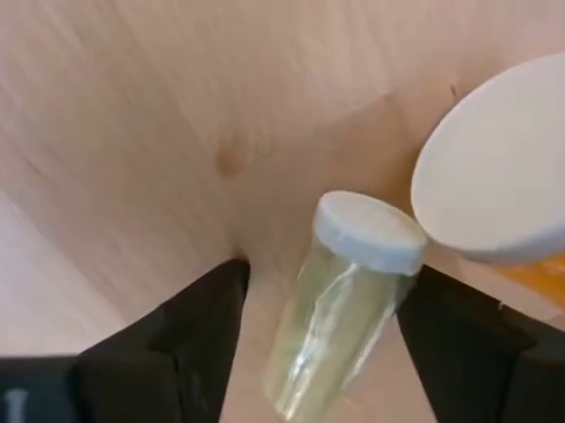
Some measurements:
Q1. Which is at a greater distance from the camera, the spot at pixel [357, 178] or the spot at pixel [530, 94]? Answer in a sentence.
A1. For the spot at pixel [357, 178] versus the spot at pixel [530, 94], the deeper object is the spot at pixel [357, 178].

Q2. Along the viewing direction, how far away is the spot at pixel [151, 114] (centimetres)? Answer in a sentence.
A2. Seen from the camera, the spot at pixel [151, 114] lies at a depth of 8.1 centimetres.

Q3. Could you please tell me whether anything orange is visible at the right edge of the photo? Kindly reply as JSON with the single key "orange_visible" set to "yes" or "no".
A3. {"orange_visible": "yes"}

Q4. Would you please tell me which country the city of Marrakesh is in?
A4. Marrakesh is in Morocco.

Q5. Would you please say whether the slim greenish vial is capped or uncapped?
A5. Capped

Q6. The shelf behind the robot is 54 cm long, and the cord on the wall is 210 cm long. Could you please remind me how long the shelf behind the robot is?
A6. 54 cm

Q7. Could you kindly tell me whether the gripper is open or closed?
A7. At least partly open

Q8. Which is closer to the camera if you compare the white cap at [525, 159] and the slim pale greenish vial at [343, 299]? Answer in a sentence.
A8. From the camera's viewpoint, the closer of the white cap at [525, 159] and the slim pale greenish vial at [343, 299] is the white cap.

